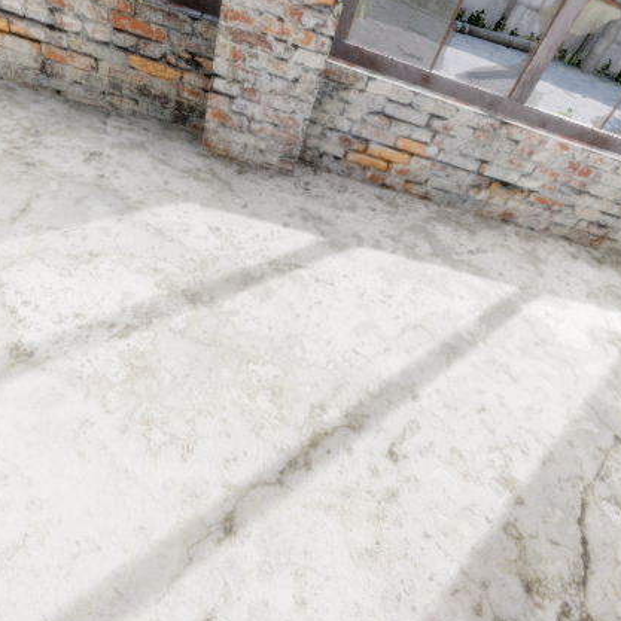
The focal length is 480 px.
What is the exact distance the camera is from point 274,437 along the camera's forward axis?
1836mm

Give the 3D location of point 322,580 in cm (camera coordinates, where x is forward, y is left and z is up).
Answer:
(154, -4, -86)

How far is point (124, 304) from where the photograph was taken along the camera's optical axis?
2.07 m

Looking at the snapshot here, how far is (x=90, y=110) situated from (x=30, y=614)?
2.75 m

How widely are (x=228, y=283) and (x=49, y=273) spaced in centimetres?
76

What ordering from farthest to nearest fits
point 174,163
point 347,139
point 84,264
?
point 347,139
point 174,163
point 84,264

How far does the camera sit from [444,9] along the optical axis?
1450 cm

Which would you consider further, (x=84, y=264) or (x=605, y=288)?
(x=605, y=288)

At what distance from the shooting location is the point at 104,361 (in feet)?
6.09

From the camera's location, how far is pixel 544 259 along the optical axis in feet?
11.2

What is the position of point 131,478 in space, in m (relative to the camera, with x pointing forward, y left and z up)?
(1.59, 0.58, -0.55)

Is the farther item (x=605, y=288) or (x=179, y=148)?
(x=605, y=288)

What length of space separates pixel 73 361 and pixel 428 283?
1.89 meters

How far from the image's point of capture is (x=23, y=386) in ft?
5.58

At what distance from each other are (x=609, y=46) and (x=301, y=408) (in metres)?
19.6

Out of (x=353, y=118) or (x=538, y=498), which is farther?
(x=353, y=118)

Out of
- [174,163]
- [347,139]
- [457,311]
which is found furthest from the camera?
[347,139]

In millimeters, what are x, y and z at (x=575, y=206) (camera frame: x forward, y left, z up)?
(3480, -1981, 779)

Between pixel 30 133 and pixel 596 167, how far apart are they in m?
3.60

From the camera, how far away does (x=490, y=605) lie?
163cm

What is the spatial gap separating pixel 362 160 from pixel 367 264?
93 cm

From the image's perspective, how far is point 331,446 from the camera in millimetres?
1878

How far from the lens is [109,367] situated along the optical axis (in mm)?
1844
